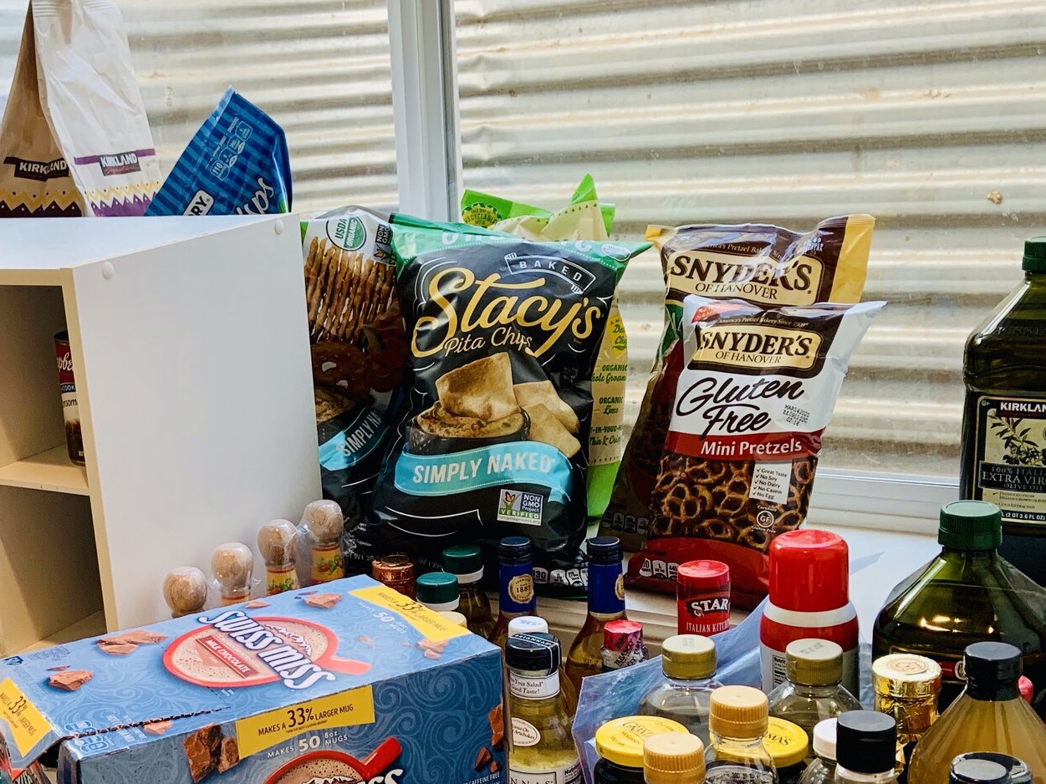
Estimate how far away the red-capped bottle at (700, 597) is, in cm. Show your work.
Opposite edges: (704, 559), (704, 636)
Real size ≈ 6.7 cm
Size in the image = 636 - 559 = 77 px
Focal length ≈ 1500 px
Depth = focal length × real size / size in the image = 1500 × 6.7 / 77 = 130.5 cm
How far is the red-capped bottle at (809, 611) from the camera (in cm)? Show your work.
Opposite edges: (783, 533), (783, 681)
Real size ≈ 12.0 cm
Size in the image = 681 - 533 = 148 px
Depth = focal length × real size / size in the image = 1500 × 12.0 / 148 = 121.6 cm
